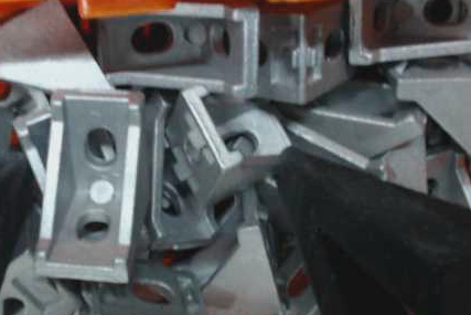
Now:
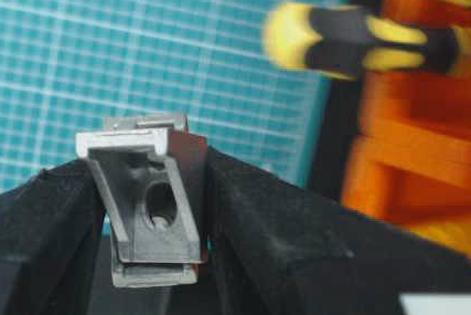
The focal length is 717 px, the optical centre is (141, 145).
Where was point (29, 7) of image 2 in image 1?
out of view
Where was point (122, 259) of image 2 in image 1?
moved
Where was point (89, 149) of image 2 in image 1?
moved
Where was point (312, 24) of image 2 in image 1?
out of view
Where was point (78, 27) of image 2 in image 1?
out of view
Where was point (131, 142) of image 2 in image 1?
moved
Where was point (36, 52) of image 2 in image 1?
out of view
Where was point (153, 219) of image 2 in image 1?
moved
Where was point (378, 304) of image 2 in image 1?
on the gripper
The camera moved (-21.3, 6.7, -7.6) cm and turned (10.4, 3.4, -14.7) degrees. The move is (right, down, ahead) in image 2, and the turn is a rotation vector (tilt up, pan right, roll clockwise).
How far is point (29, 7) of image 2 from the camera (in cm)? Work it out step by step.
Same point in image 1: out of view, so can't triangulate
Estimated depth ≈ 44.3 cm
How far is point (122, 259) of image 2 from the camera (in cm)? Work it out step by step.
Same point in image 1: it moved, so can't triangulate
Estimated depth ≈ 13.4 cm
